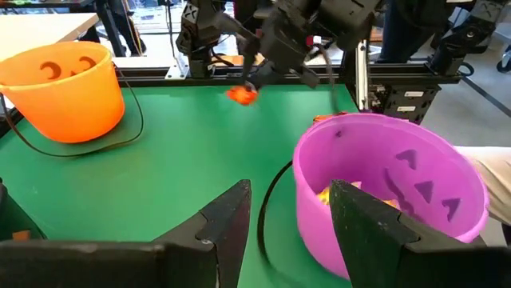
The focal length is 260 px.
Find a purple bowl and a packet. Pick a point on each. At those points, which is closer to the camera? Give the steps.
Purple bowl: at (392, 192), depth ~ 34.4 cm
Packet: at (242, 95), depth ~ 42.8 cm
Depths: 34.4 < 42.8
Closer: purple bowl
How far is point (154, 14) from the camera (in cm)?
315.4
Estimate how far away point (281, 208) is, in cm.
37.6
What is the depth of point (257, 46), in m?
0.38
